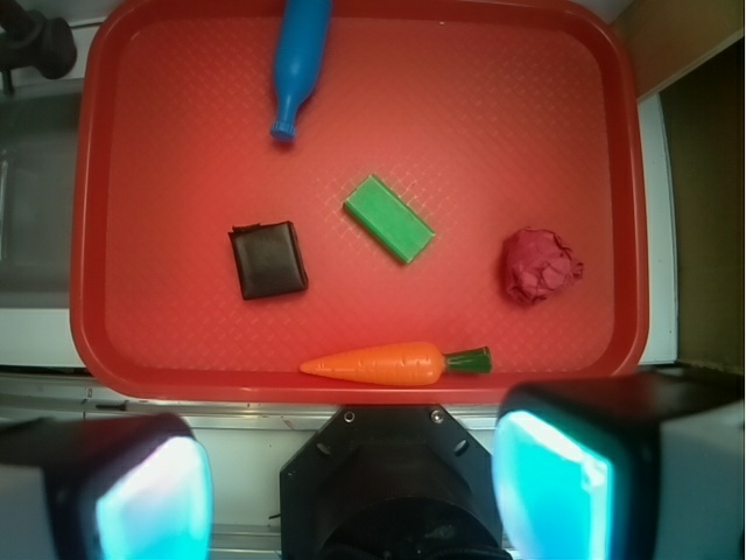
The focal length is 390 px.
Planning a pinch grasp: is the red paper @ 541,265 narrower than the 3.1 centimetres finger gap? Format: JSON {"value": false}
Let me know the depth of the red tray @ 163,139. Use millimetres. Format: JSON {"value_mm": 266}
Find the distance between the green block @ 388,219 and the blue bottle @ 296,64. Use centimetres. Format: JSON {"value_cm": 11.9}
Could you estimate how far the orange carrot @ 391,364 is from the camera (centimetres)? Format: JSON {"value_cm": 24.8}
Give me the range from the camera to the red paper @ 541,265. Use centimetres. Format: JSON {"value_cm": 23.3}
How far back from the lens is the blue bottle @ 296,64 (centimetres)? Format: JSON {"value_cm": 24.8}
